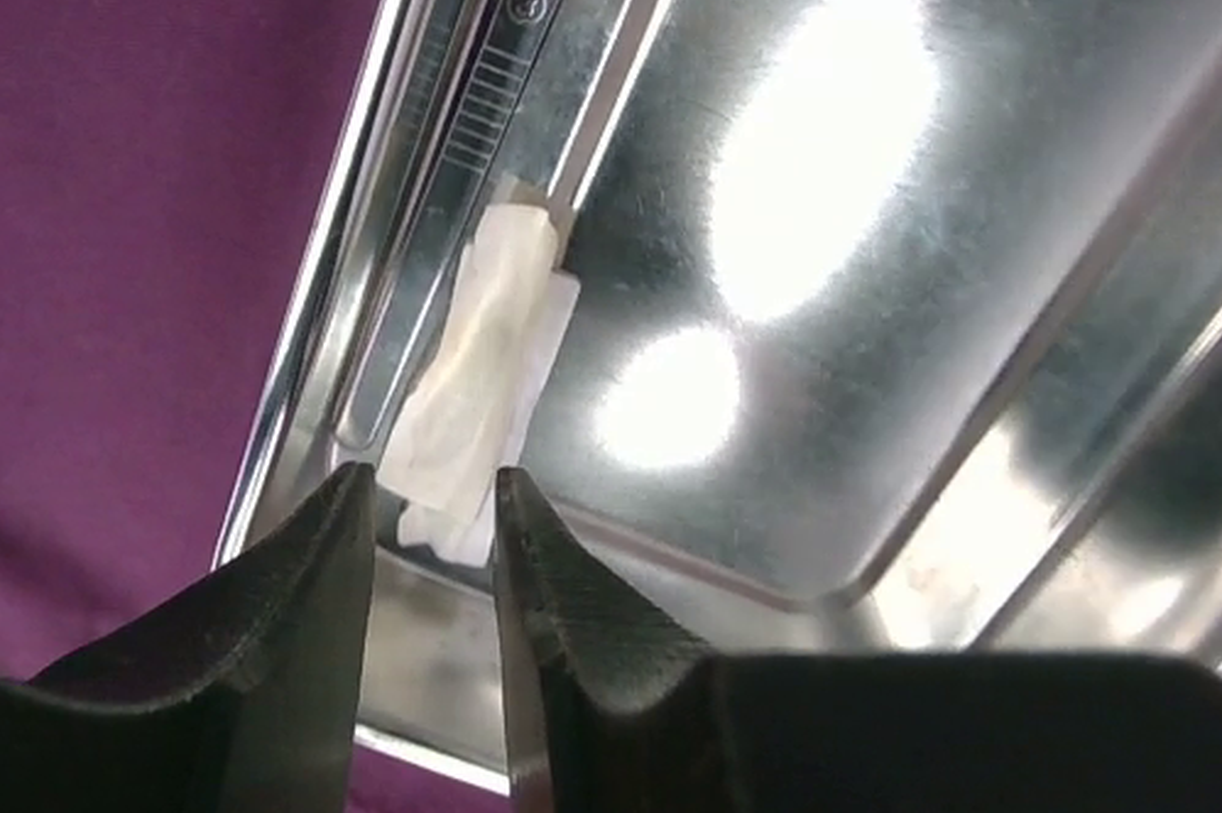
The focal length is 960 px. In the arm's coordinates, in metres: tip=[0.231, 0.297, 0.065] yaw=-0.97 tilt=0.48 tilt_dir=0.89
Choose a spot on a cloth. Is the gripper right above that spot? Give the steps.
Cloth: at (30, 40)
Going straight down, the gripper lands at: (466, 396)
Gap right in the picture: about -0.083 m
Gap up in the picture: about 0.063 m
Picture right, in the arm's axes = (cos(yaw), sin(yaw)) = (cos(-0.97), sin(-0.97)) = (0.565, -0.825)
Picture up, in the arm's axes = (-sin(yaw), cos(yaw)) = (0.825, 0.565)
Move = gap right * picture right + gap up * picture up = -0.083 * (0.565, -0.825) + 0.063 * (0.825, 0.565) = (0.005, 0.104) m
New position = tip + move = (0.231, 0.297) + (0.005, 0.104) = (0.236, 0.401) m
Distance to move = sqrt(0.005^2 + 0.104^2) = 0.104 m
Lined up (within 0.02 m)? 0.104 >= 0.02, so no
